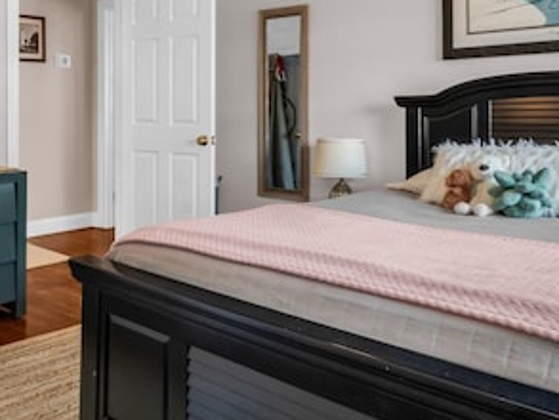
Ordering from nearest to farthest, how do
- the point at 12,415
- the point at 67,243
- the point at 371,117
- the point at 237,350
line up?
the point at 237,350 → the point at 12,415 → the point at 371,117 → the point at 67,243

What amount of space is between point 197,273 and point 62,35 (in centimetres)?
428

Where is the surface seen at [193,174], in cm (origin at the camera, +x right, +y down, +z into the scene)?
(-56, -24, 390)

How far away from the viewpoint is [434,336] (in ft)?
4.22

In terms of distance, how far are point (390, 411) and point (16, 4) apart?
133 inches

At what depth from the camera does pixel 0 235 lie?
324 centimetres

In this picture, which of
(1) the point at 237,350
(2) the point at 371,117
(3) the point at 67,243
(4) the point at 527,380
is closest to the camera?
(4) the point at 527,380

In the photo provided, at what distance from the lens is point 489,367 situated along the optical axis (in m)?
1.21

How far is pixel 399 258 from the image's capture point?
1.64 meters

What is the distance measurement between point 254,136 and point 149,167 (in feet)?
2.59

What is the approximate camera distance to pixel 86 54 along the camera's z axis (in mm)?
5466

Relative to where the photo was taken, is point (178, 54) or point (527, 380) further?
point (178, 54)

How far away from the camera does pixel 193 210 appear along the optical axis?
3926 mm

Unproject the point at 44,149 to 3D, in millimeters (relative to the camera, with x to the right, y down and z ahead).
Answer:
(-2079, -540, 5243)

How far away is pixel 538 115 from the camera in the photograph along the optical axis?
3.07m

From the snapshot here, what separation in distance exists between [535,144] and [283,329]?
2.15 meters

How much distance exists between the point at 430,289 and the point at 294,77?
9.63 feet

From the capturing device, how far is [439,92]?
3.41 metres

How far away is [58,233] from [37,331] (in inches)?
93.0

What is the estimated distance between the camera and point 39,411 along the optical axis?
237 cm

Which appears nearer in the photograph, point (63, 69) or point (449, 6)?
point (449, 6)

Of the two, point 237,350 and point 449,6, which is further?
point 449,6

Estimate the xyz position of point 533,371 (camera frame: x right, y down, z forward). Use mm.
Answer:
(451, 279, 1167)
